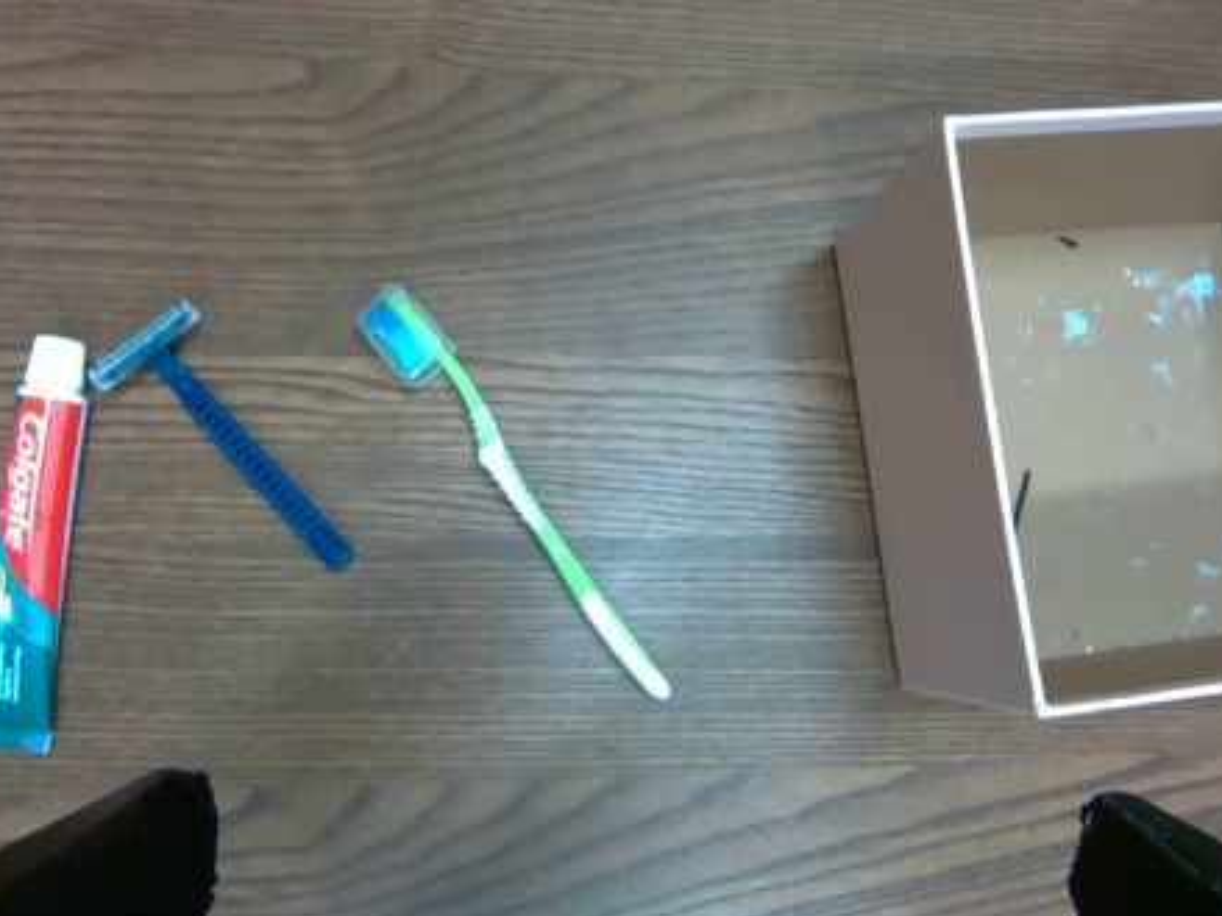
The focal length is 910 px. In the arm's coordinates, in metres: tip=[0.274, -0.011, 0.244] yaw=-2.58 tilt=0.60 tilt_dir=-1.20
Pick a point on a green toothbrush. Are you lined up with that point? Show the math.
Green toothbrush: at (513, 485)
Where the gripper would land if lowered vertically: (549, 677)
Error right in the picture ≈ -0.015 m
Error up in the picture ≈ 0.072 m
Picture right, in the arm's axes = (cos(yaw), sin(yaw)) = (cos(-2.58), sin(-2.58)) = (-0.846, -0.533)
Picture up, in the arm's axes = (-sin(yaw), cos(yaw)) = (0.533, -0.846)
Move = error right * picture right + error up * picture up = -0.015 * (-0.846, -0.533) + 0.072 * (0.533, -0.846) = (0.051, -0.053) m
Goal = tip + move = (0.274, -0.011) + (0.051, -0.053) = (0.325, -0.064) m
Length of the move = sqrt(0.051^2 + (-0.053)^2) = 0.074 m
Lined up (within 0.02 m)? 0.074 >= 0.02, so no
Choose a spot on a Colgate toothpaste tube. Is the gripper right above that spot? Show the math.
Colgate toothpaste tube: at (26, 541)
Where the gripper would land if lowered vertically: (549, 677)
Error right in the picture ≈ -0.182 m
Error up in the picture ≈ 0.046 m
Picture right, in the arm's axes = (cos(yaw), sin(yaw)) = (cos(-2.58), sin(-2.58)) = (-0.846, -0.533)
Picture up, in the arm's axes = (-sin(yaw), cos(yaw)) = (0.533, -0.846)
Move = error right * picture right + error up * picture up = -0.182 * (-0.846, -0.533) + 0.046 * (0.533, -0.846) = (0.178, 0.058) m
Goal = tip + move = (0.274, -0.011) + (0.178, 0.058) = (0.452, 0.047) m
Length of the move = sqrt(0.178^2 + 0.058^2) = 0.187 m
Lined up (within 0.02 m)? 0.187 >= 0.02, so no
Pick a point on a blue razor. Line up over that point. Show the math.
Blue razor: at (224, 430)
Where the gripper would land if lowered vertically: (549, 677)
Error right in the picture ≈ -0.122 m
Error up in the picture ≈ 0.090 m
Picture right, in the arm's axes = (cos(yaw), sin(yaw)) = (cos(-2.58), sin(-2.58)) = (-0.846, -0.533)
Picture up, in the arm's axes = (-sin(yaw), cos(yaw)) = (0.533, -0.846)
Move = error right * picture right + error up * picture up = -0.122 * (-0.846, -0.533) + 0.090 * (0.533, -0.846) = (0.151, -0.011) m
Goal = tip + move = (0.274, -0.011) + (0.151, -0.011) = (0.425, -0.022) m
Length of the move = sqrt(0.151^2 + (-0.011)^2) = 0.151 m
Lined up already (within 0.02 m)? 0.151 >= 0.02, so no
